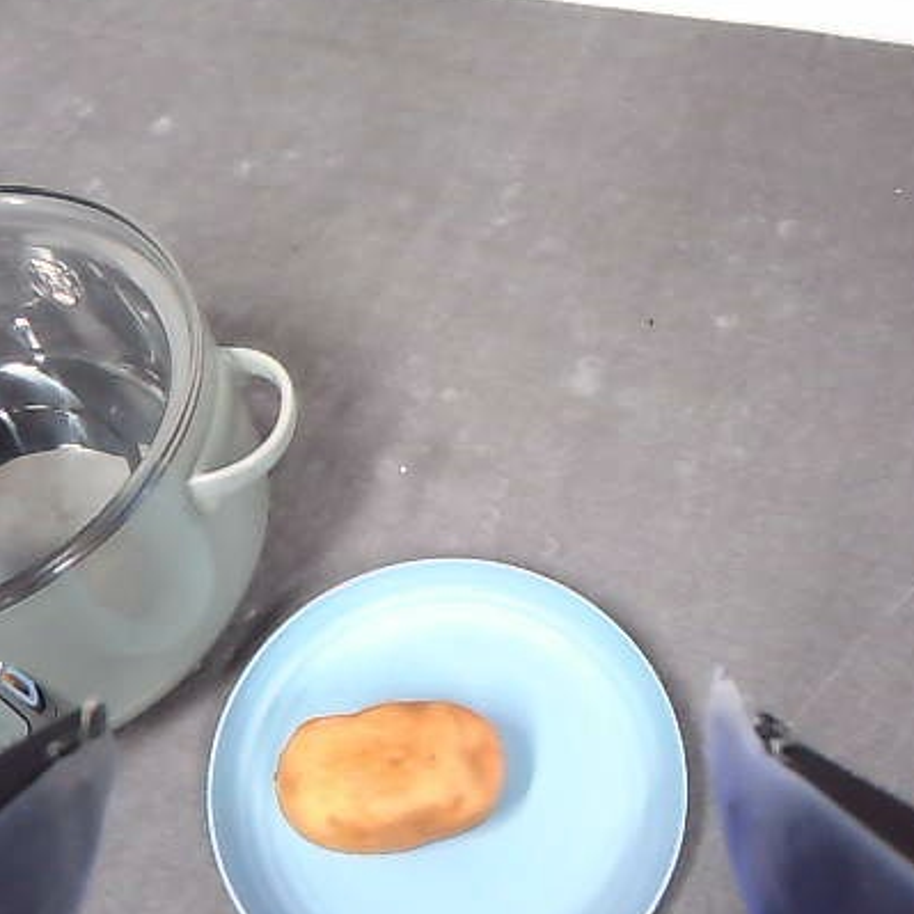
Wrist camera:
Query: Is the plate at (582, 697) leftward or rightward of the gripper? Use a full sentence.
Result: Relative to the end effector, the plate falls on the right.
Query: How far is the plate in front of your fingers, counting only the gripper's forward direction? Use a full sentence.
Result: Along where the gripper points, the separation between its tips and the plate is 28.8 centimetres.
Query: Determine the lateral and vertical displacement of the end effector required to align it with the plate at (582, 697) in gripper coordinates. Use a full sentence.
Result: The alignment correction needed for the plate at (582, 697) in the end effector's frame is 7.5 centimetres right and 16.5 centimetres down.
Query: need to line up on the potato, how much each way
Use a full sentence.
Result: The horizontal and vertical correction to target the potato is 0.9 centimetres left and 16.0 centimetres down.
